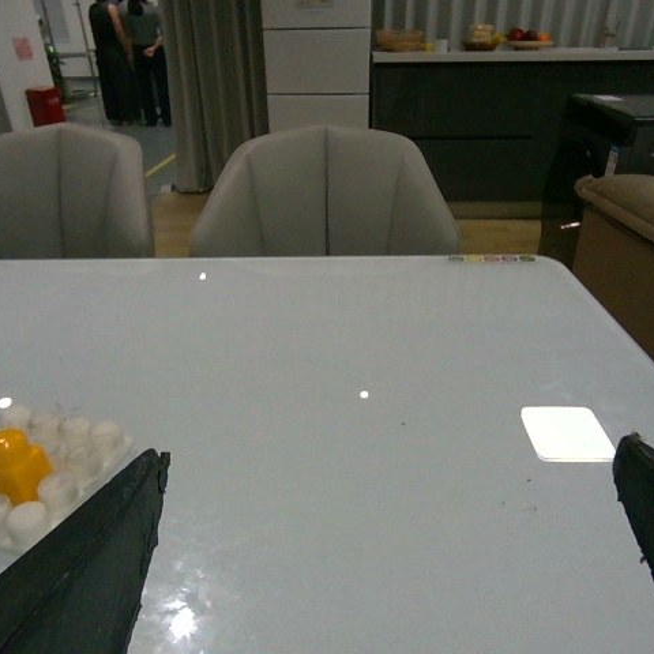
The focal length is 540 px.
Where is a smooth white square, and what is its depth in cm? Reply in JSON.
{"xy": [564, 432], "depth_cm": 50.8}
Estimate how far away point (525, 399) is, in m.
0.553
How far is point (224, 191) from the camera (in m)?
0.962
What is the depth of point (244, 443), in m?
0.503
